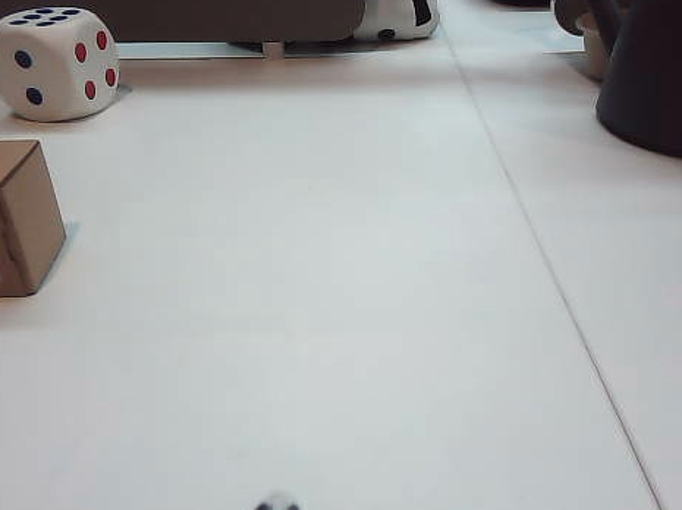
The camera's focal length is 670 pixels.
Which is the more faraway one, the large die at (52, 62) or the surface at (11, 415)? The large die at (52, 62).
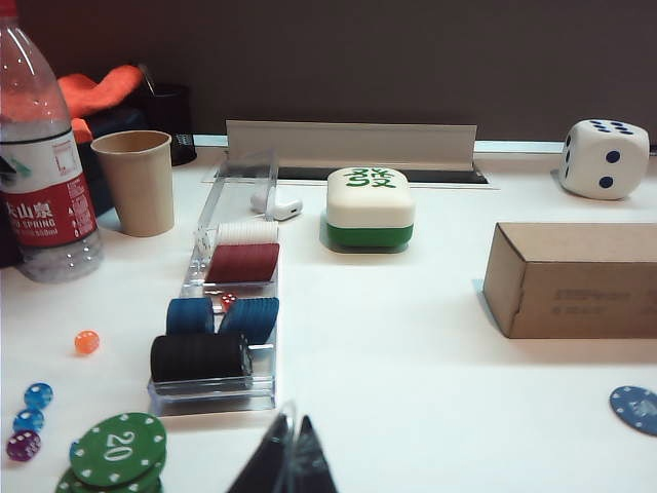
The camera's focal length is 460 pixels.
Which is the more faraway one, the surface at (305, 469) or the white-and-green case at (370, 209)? The white-and-green case at (370, 209).
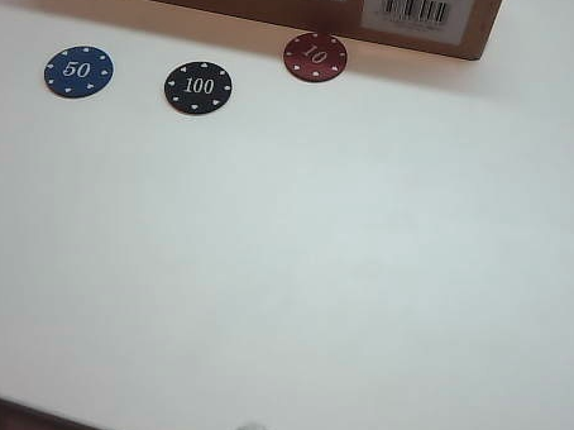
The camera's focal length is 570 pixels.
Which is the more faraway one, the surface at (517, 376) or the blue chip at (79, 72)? The blue chip at (79, 72).
